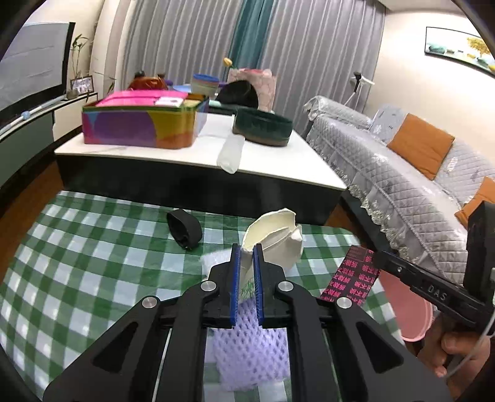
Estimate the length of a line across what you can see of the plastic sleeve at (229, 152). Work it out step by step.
Physical size ≈ 3.8 cm
Opposite edges: (220, 149), (241, 156)
Apparent size = √((241 - 220)² + (156 - 149)²) = 22 px
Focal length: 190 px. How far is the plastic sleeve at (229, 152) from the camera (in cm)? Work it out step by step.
Depth = focal length × physical size / apparent size = 190 × 3.8 / 22 = 32.8 cm
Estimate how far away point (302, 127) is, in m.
2.12
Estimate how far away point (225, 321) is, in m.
0.06
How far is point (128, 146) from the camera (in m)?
0.28
